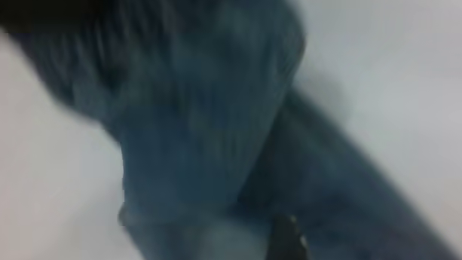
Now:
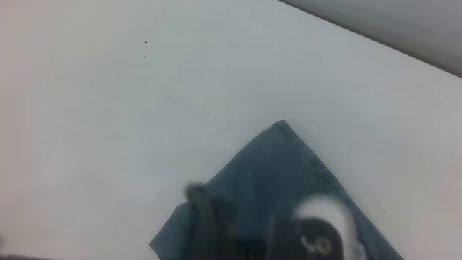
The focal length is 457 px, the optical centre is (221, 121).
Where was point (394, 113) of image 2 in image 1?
[441, 35]
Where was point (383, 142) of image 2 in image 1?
[428, 75]
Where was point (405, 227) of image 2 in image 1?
[460, 191]
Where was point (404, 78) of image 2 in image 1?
out of view
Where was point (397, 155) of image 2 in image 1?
[447, 93]
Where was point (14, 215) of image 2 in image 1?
out of view
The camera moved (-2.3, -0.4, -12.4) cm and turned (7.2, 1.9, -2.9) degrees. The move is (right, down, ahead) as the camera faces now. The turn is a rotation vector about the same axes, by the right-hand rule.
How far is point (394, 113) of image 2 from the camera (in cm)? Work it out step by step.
Match in image 1: (441, 35)
Lens distortion: small
With the camera's turn undone = (441, 35) rotated by (-7.2, -1.9, 2.9) degrees = (422, 105)
Disparity in x = 422 - 394 = 28 px
Pixels from centre = 422 - 221 = 201 px
Depth = (focal length · move right - pixels from centre · move ahead) / disparity = (457 · (-2.3) - 201 · (-12.4)) / 28 = (-1051.1 - (-2492.4)) / 28 = 1441.3 / 28 = 51.5 cm
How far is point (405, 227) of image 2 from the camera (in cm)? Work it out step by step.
Match in image 1: (460, 191)
Lens distortion: small
With the camera's turn undone = (460, 191) rotated by (-7.2, -1.9, 2.9) degrees = (442, 261)
Disparity in x = 442 - 405 = 37 px
Pixels from centre = 442 - 221 = 221 px
Depth = (focal length · move right - pixels from centre · move ahead) / disparity = (457 · (-2.3) - 221 · (-12.4)) / 37 = (-1051.1 - (-2740.4)) / 37 = 1689.3 / 37 = 45.7 cm
